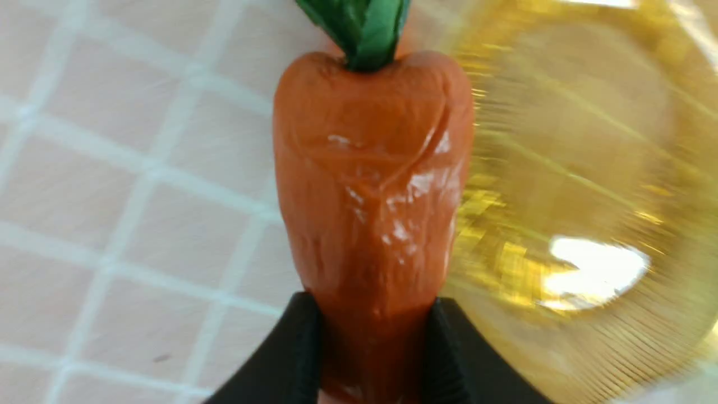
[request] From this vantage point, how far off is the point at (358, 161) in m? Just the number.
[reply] 0.093
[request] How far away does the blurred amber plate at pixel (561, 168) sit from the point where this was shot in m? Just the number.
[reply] 0.262
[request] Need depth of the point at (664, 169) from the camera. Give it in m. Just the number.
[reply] 0.288
